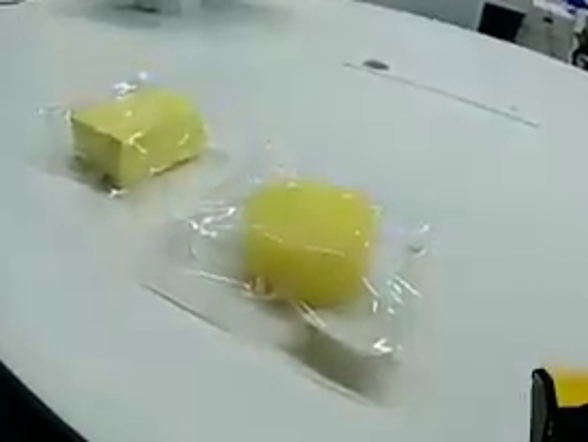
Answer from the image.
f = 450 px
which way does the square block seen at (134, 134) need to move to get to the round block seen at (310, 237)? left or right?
Right.
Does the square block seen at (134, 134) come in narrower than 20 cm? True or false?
True.
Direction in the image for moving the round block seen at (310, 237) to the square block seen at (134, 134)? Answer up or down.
Up.
